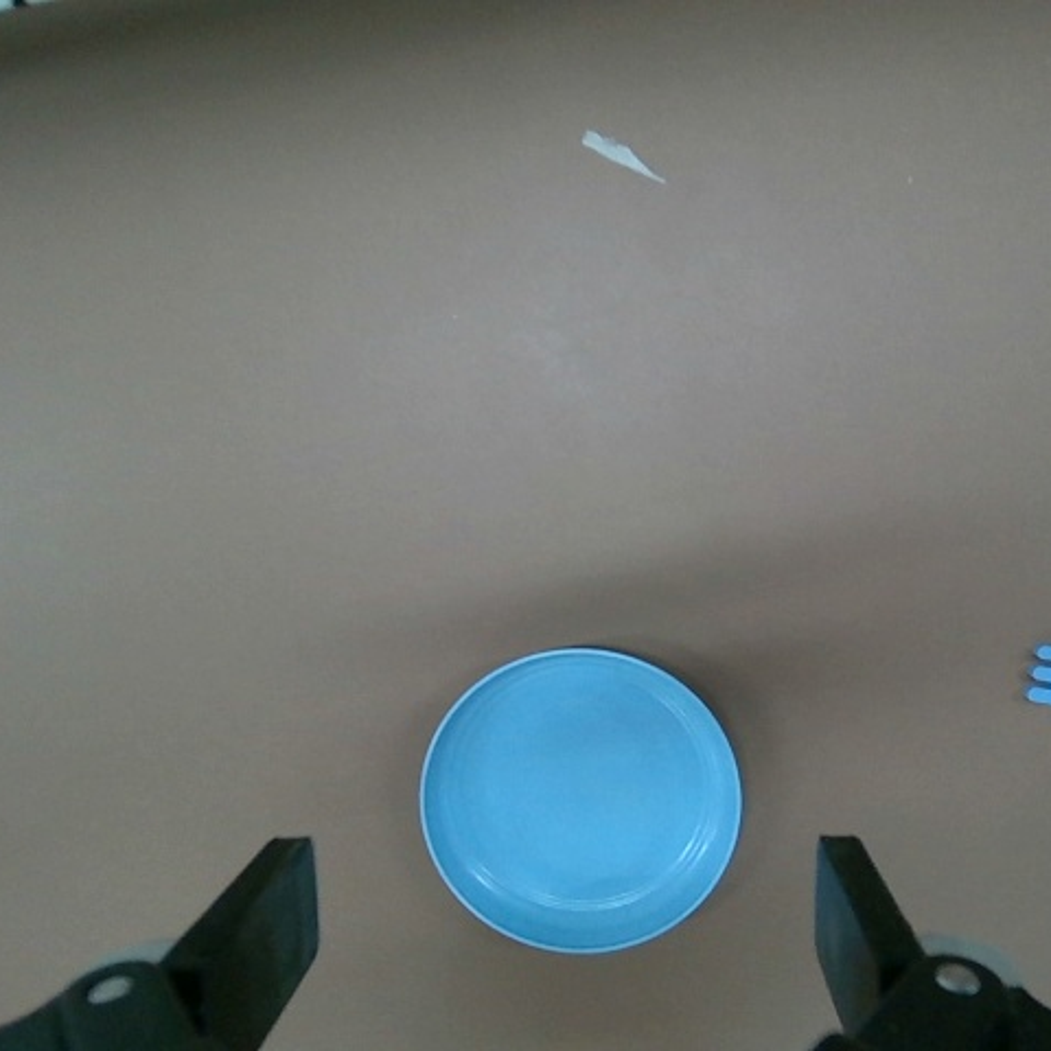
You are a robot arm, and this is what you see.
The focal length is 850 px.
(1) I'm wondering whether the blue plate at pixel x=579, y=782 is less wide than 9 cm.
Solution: No
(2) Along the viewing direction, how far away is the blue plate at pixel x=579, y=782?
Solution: 53.9 cm
